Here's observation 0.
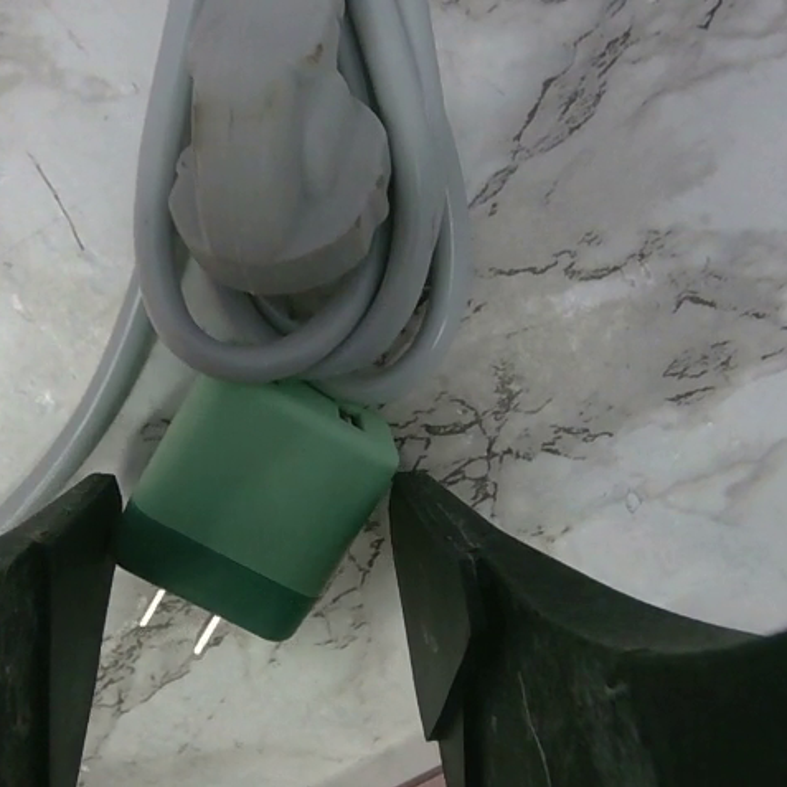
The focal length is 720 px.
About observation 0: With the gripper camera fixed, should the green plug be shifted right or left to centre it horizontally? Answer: right
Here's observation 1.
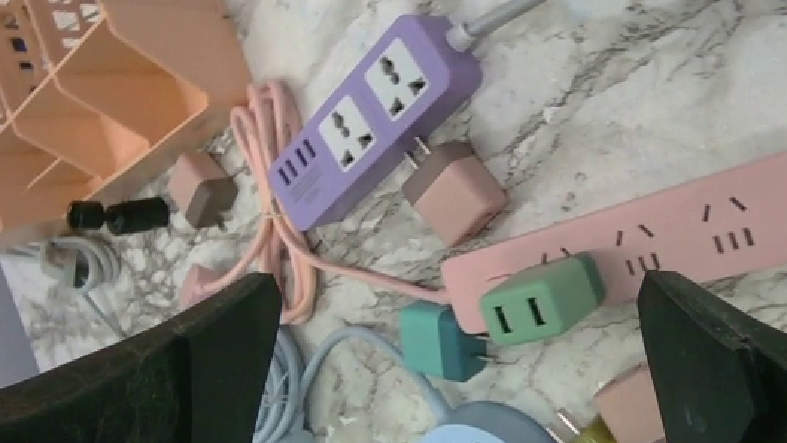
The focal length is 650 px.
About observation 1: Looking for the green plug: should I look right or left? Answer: right
